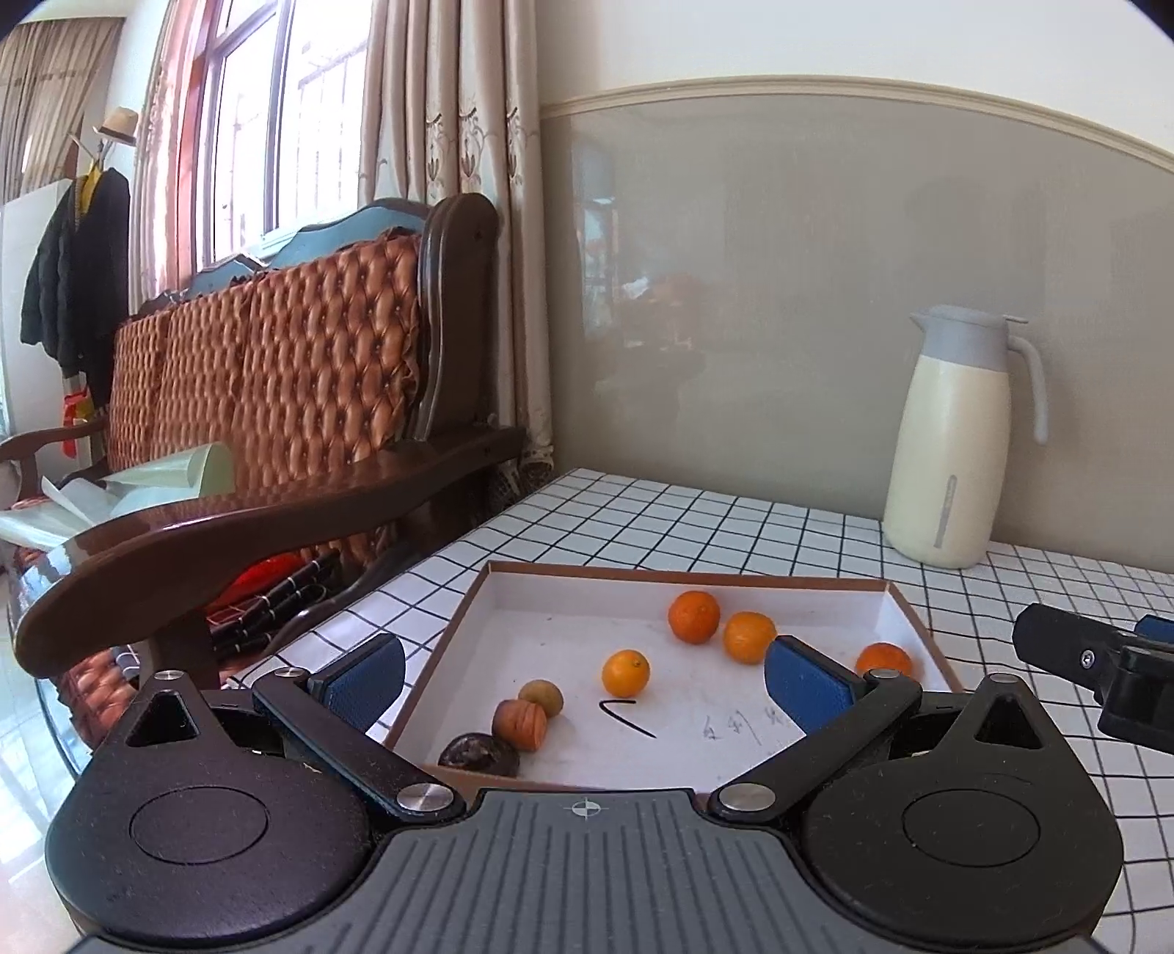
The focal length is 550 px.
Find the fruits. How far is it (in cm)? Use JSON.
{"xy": [626, 674], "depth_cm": 34.1}
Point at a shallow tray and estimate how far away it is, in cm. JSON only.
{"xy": [899, 599], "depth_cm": 37.5}
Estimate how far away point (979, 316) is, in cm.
41.2
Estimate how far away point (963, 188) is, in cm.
45.8
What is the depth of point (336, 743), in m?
0.07
